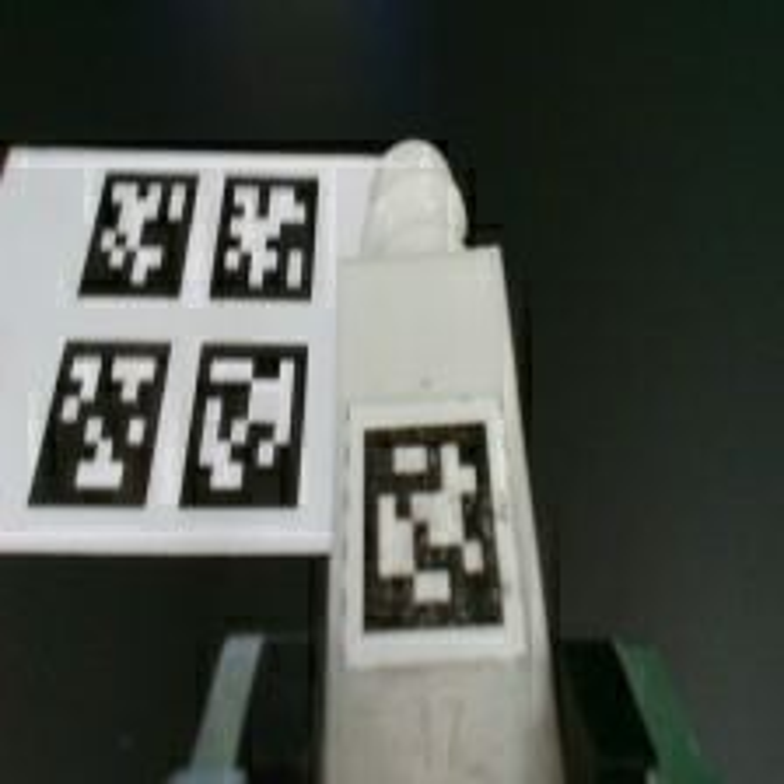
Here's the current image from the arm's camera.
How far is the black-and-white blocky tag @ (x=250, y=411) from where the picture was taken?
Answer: Its depth is about 9.5 inches.
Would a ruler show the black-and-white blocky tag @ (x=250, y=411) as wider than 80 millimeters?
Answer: Nope.
